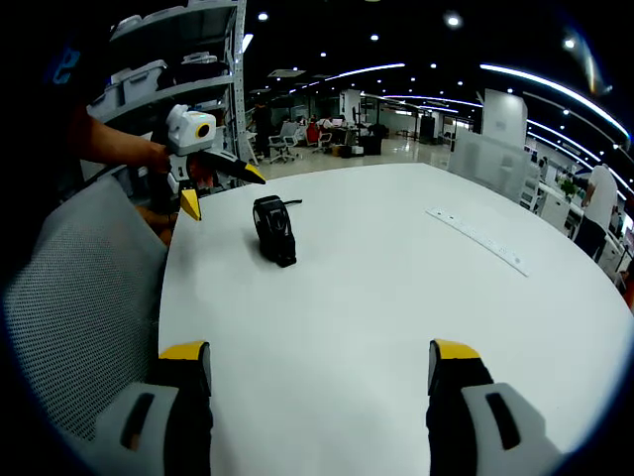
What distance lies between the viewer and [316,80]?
4.799 metres

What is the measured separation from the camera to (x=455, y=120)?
4.428m

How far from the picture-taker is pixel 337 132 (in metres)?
4.554

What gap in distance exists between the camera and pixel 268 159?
13.693ft

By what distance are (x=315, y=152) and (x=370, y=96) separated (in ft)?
8.554

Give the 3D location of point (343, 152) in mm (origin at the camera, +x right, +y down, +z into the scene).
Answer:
(487, -2046, 4327)

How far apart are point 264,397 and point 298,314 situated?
0.106 metres

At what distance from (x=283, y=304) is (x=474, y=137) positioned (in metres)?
1.220

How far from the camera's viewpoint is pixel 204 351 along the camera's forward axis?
9.0cm

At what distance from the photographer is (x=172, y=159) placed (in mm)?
248

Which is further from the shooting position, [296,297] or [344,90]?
[344,90]

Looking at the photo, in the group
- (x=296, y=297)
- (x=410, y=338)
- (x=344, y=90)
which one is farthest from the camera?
(x=344, y=90)

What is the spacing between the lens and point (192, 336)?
0.647 ft

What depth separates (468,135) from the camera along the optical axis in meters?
0.828

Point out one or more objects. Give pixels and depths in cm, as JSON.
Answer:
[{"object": "tape measure", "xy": [274, 228], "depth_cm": 29.4}]

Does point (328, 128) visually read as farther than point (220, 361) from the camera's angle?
Yes

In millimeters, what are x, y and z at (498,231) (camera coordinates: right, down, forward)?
(457, -33, 396)

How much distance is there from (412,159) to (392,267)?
4566 mm
